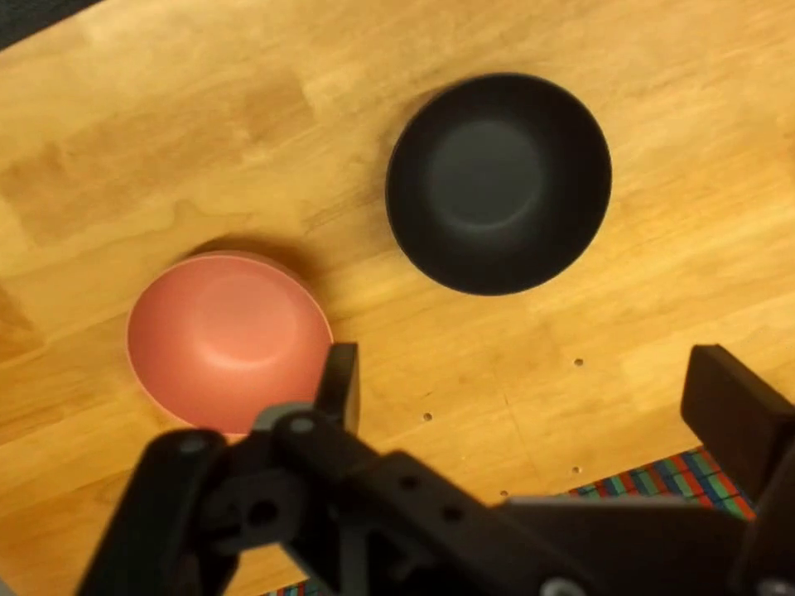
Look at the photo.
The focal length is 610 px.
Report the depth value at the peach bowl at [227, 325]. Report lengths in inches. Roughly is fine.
22in.
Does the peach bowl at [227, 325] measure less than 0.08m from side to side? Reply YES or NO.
NO.
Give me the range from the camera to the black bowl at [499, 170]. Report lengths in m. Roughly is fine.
0.52m.
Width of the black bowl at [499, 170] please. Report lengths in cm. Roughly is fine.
18cm.
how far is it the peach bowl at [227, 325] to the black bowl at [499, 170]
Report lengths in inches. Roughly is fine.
11in.
